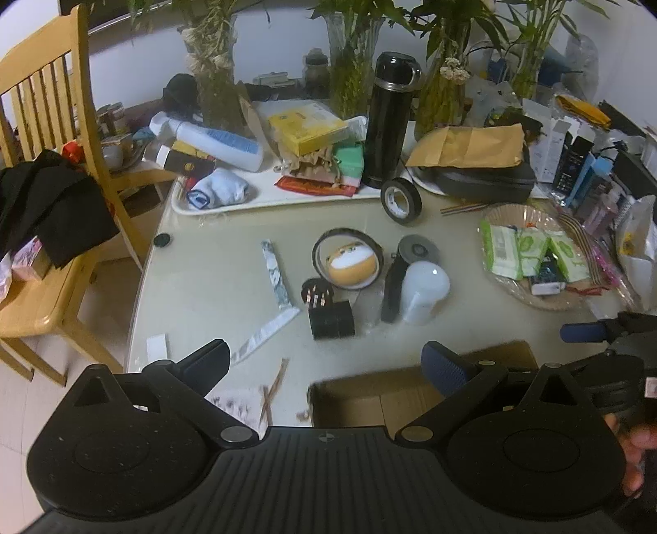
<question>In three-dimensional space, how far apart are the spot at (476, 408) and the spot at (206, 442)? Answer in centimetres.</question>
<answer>6.9 cm.</answer>
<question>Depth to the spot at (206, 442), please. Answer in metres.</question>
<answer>0.058 m.</answer>
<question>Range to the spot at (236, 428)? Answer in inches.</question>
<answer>2.4 in.</answer>
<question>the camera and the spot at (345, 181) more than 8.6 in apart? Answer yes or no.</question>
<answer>Yes.</answer>
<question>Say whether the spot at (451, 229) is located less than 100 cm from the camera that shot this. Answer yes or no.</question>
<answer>Yes.</answer>
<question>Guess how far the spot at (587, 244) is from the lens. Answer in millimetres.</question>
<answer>406 mm.</answer>
